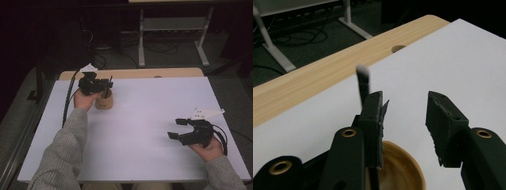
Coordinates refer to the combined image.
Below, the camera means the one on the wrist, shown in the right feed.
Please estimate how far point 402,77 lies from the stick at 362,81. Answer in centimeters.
approx. 22.3 centimeters
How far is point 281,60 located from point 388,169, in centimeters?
approx. 143.4 centimeters
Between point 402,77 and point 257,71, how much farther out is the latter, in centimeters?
approx. 99.1 centimeters
